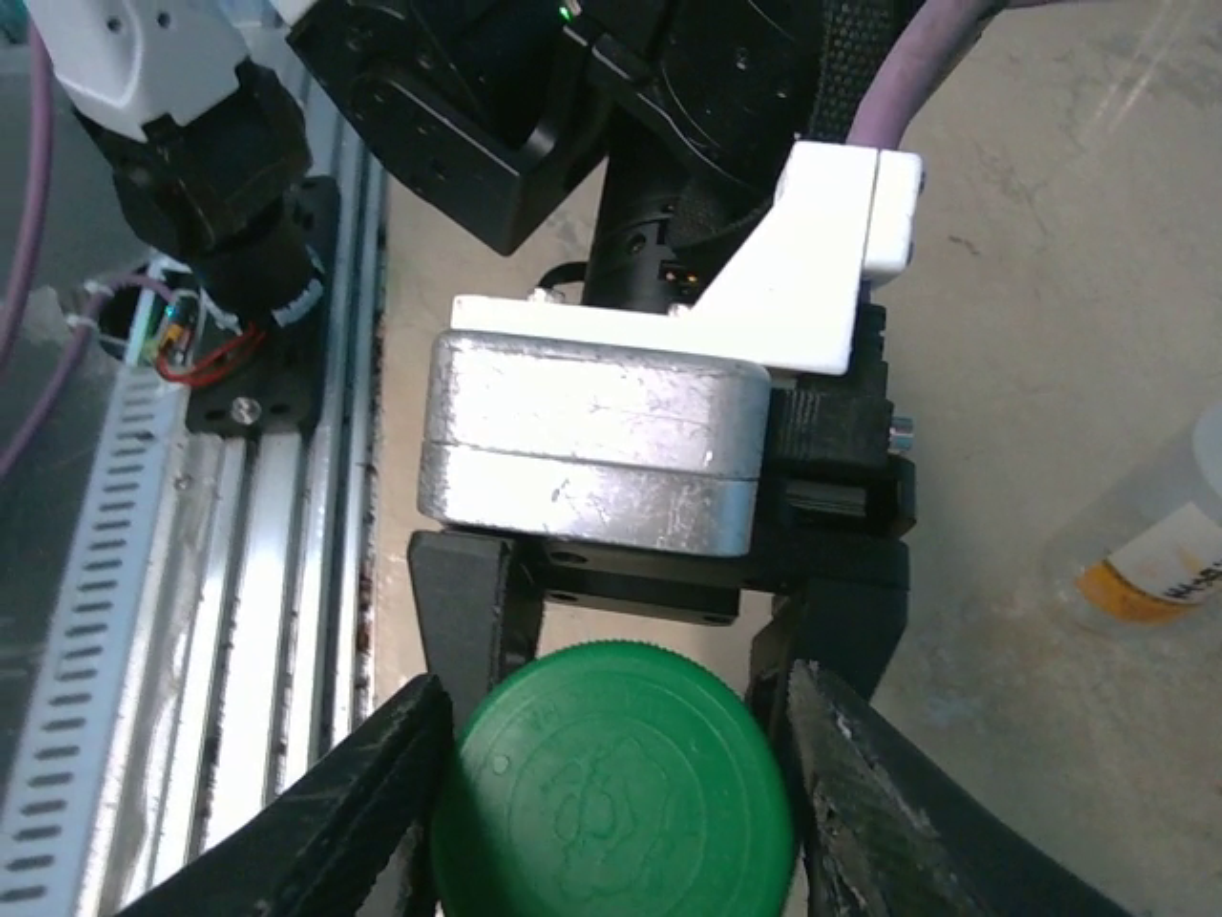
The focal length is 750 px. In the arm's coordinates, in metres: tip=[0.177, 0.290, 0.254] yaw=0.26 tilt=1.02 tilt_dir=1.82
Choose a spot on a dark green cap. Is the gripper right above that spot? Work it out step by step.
Dark green cap: pixel (611, 789)
Where the gripper would land: (622, 709)
Error right in the picture ~ -0.002 m
Error up in the picture ~ -0.011 m
Picture right, in the arm's axes = (cos(yaw), sin(yaw)) = (cos(0.26), sin(0.26)) = (0.966, 0.257)
Picture up, in the arm's axes = (-sin(yaw), cos(yaw)) = (-0.257, 0.966)
Move = error right * picture right + error up * picture up = -0.002 * (0.966, 0.257) + (-0.011) * (-0.257, 0.966) = (0.001, -0.011) m
Goal = tip + move = (0.177, 0.290) + (0.001, -0.011) = (0.178, 0.279) m
Distance to move = sqrt(0.001**2 + (-0.011)**2) = 0.011 m
Lined up (within 0.02 m)? 0.011 < 0.02, so yes
